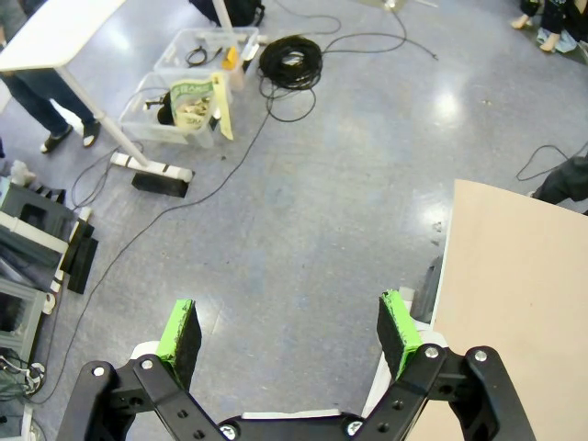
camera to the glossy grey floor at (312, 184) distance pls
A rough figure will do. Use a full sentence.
The camera sees the glossy grey floor at (312, 184) at a depth of 142 centimeters.
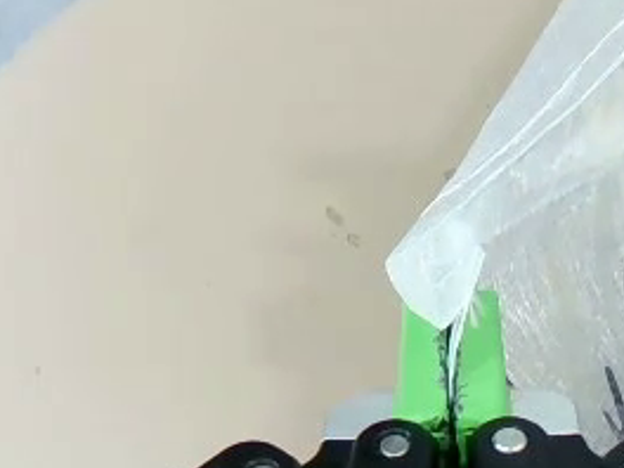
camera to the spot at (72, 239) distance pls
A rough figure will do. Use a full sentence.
The camera sees the spot at (72, 239) at a depth of 44 centimeters.
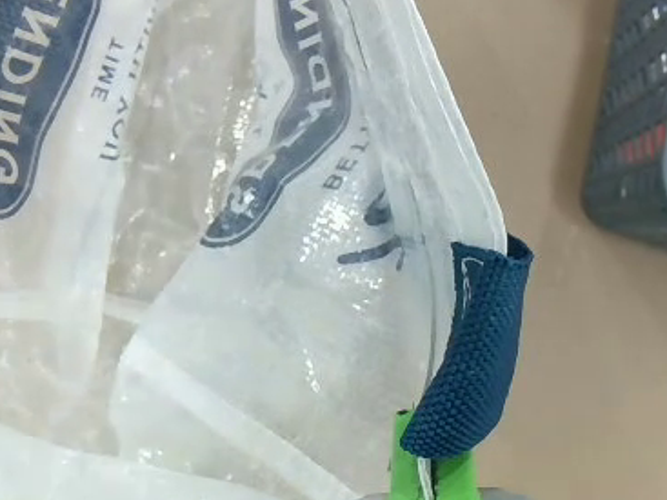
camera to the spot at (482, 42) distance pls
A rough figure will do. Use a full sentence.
The camera sees the spot at (482, 42) at a depth of 35 centimeters.
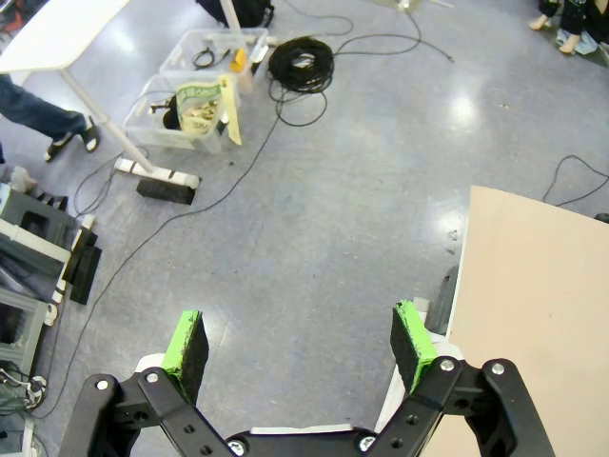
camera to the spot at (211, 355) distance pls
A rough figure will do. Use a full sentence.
The camera sees the spot at (211, 355) at a depth of 126 centimeters.
